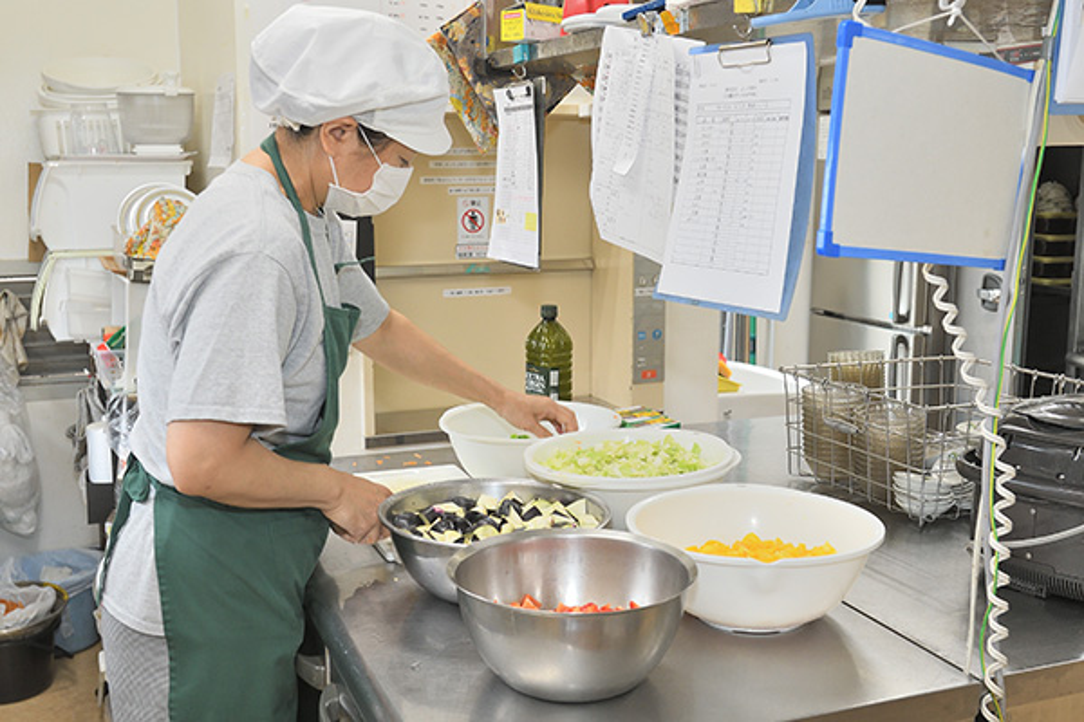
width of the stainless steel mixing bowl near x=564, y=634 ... 0.23 m
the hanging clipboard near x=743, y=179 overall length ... 0.33 m
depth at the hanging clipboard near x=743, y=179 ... 2.00 m
